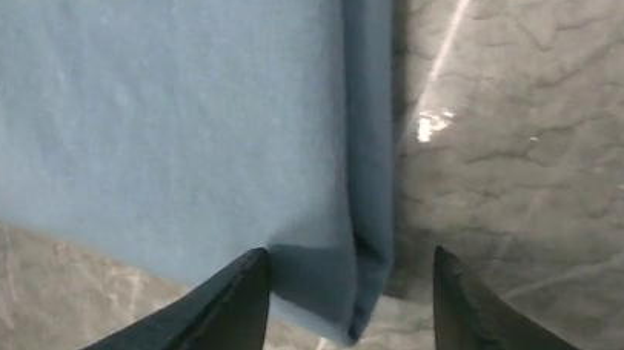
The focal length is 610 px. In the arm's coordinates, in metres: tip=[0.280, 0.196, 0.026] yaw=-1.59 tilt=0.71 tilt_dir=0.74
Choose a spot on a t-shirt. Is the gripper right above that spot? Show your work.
T-shirt: at (97, 23)
Going straight down, the gripper lands at: (348, 263)
Gap right in the picture ≈ -0.078 m
Gap up in the picture ≈ 0.054 m
Picture right, in the arm's axes = (cos(yaw), sin(yaw)) = (cos(-1.59), sin(-1.59)) = (-0.019, -1.000)
Picture up, in the arm's axes = (-sin(yaw), cos(yaw)) = (1.000, -0.019)
Move = gap right · picture right + gap up · picture up = -0.078 · (-0.019, -1.000) + 0.054 · (1.000, -0.019) = (0.055, 0.077) m
Target = tip + move = (0.280, 0.196) + (0.055, 0.077) = (0.335, 0.273) m
Distance to move = √(0.055² + 0.077²) = 0.095 m
Lined up (within 0.02 m)? 0.095 ≥ 0.02, so no
